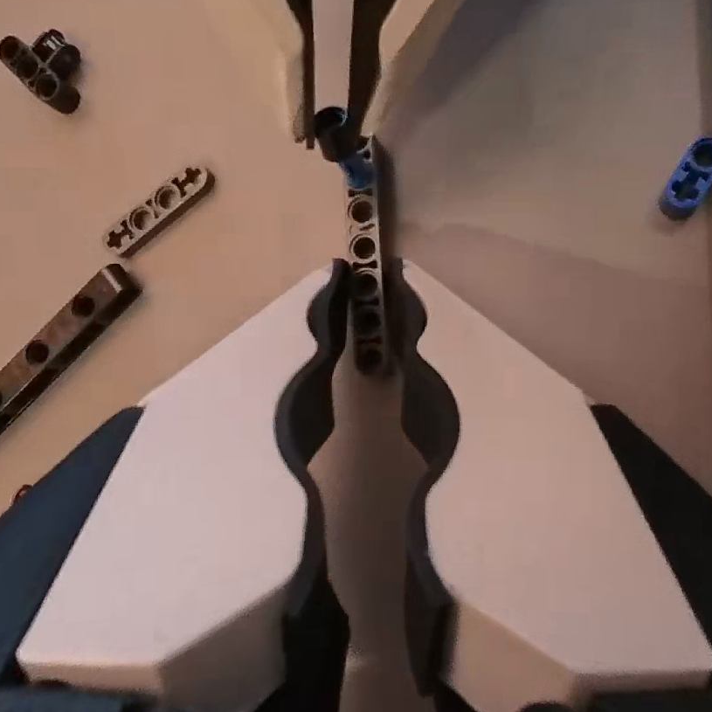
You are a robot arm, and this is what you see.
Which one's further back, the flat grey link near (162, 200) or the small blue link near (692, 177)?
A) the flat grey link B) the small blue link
A
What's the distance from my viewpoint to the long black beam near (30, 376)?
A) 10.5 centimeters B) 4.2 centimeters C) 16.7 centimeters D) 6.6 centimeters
C
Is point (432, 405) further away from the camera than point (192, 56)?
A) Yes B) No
B
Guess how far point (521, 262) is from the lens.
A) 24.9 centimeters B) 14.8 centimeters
B
